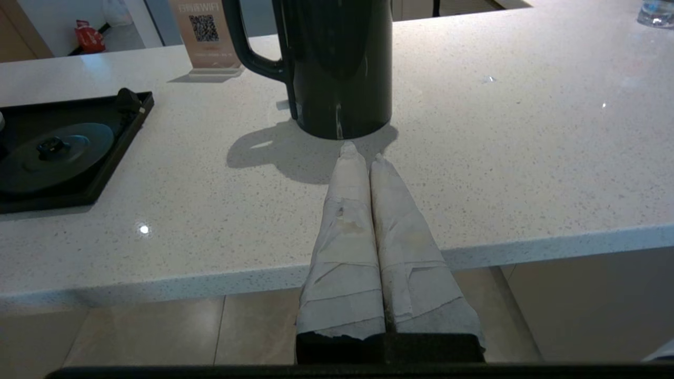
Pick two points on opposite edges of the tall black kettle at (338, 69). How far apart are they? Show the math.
Physical size: about 17.1 cm
Opposite edges: (250, 69), (391, 69)
Size in pixels = 391 - 250 = 141 px
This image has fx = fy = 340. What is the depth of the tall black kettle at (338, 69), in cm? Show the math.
Distance from the camera = focal length * physical size / size in pixels = 340 * 17.1 / 141 = 41.2 cm
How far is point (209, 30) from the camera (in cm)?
57.2
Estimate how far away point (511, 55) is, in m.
0.579
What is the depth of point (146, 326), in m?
1.162
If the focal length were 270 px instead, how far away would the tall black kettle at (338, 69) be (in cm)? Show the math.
Distance from the camera = focal length * physical size / size in pixels = 270 * 17.1 / 141 = 32.7 cm
